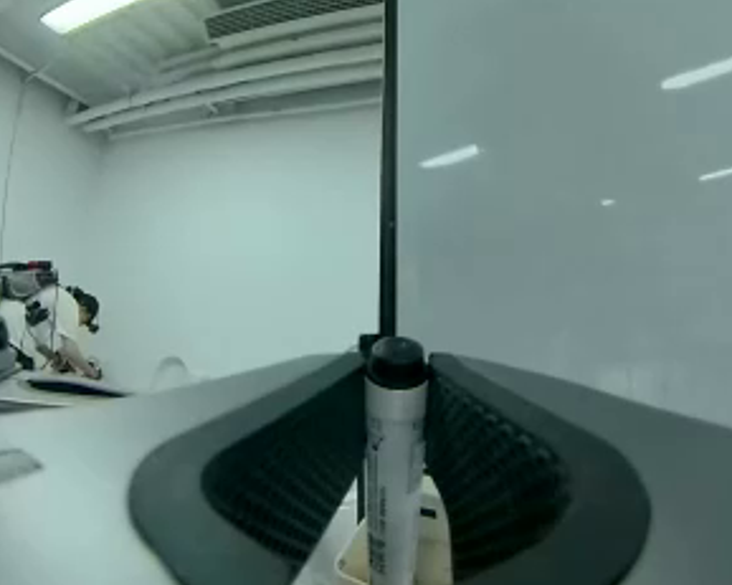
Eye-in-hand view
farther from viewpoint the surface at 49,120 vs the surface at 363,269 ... the surface at 49,120
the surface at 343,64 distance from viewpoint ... 2.0 meters
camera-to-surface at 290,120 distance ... 2.6 meters
